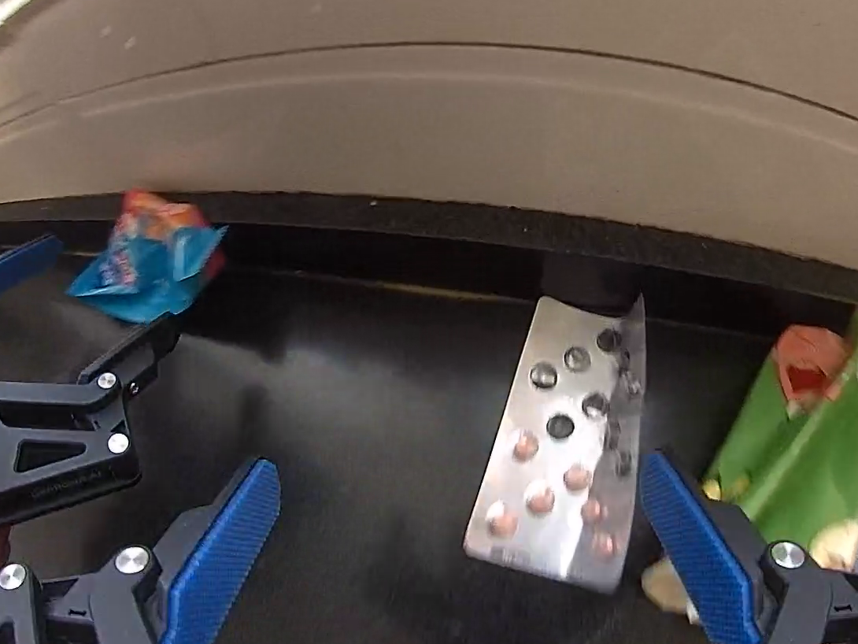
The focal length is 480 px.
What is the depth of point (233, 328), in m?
0.218
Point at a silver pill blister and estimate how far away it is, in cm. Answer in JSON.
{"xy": [557, 450], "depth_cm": 17.8}
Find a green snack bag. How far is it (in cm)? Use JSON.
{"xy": [813, 433], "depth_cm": 11.9}
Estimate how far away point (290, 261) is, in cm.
22.1
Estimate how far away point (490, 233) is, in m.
0.180
